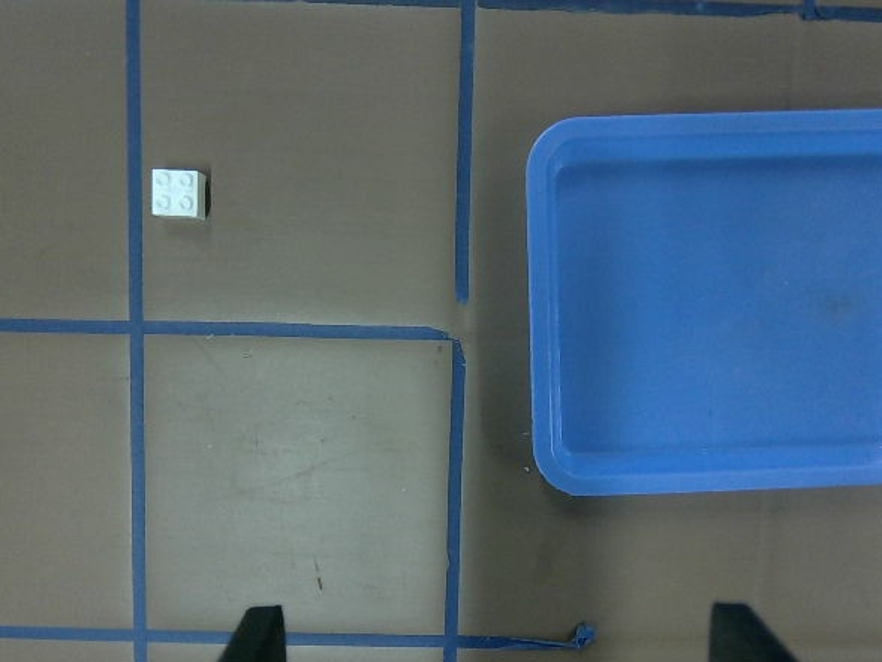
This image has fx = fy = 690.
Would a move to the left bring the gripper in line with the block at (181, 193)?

Yes.

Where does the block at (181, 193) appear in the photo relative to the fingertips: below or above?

Above.

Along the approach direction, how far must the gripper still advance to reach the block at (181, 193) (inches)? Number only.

13.9

